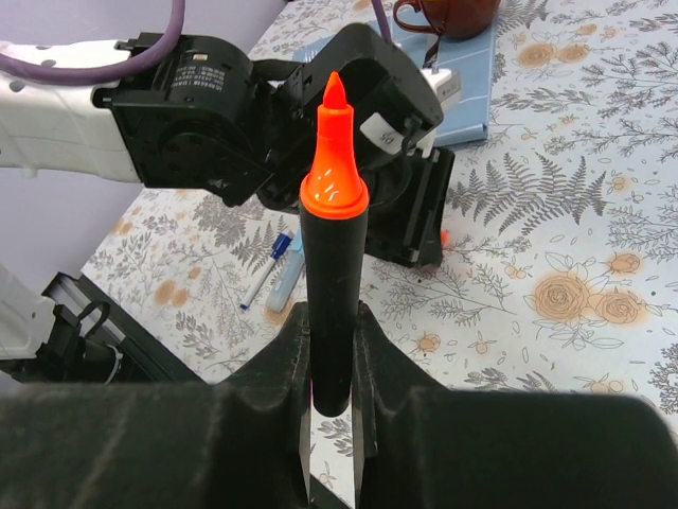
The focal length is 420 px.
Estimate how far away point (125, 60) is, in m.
0.205
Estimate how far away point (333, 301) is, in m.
0.108
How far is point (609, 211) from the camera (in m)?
0.360
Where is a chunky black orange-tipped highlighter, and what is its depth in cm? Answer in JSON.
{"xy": [335, 198], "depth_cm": 9.1}
